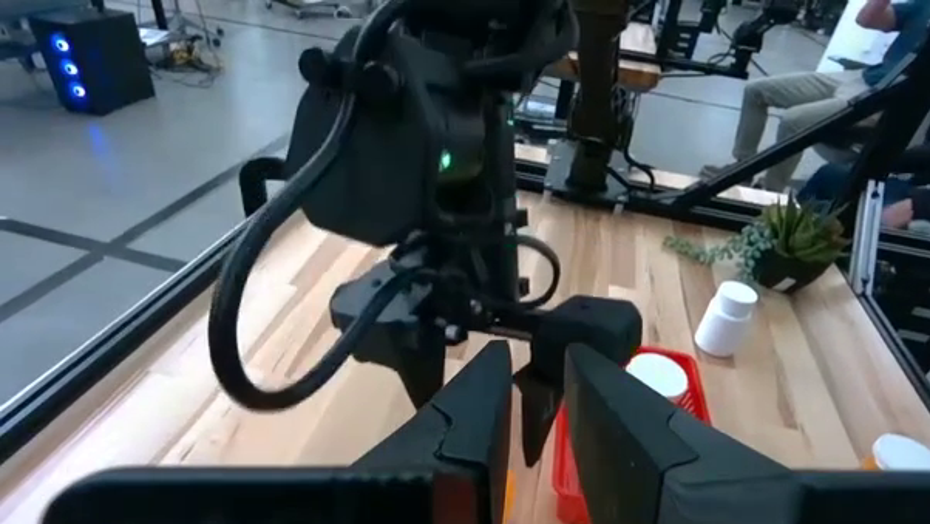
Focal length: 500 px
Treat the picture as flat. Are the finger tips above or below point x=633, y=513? Above
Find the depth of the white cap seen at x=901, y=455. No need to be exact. Approx. 35 centimeters
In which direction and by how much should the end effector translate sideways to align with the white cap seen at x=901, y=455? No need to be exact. Right: 27 centimeters
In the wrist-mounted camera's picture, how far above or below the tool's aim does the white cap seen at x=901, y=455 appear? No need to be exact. Down: 18 centimeters
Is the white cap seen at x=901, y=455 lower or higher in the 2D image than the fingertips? Lower
